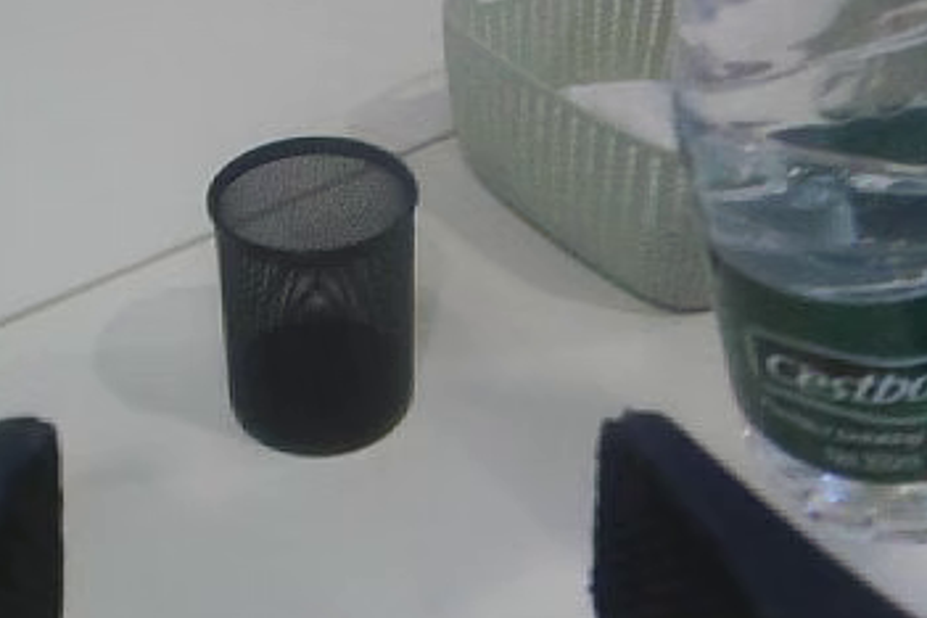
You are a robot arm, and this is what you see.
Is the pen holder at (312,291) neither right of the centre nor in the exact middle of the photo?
Yes

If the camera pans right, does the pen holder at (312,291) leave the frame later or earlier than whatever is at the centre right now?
Earlier

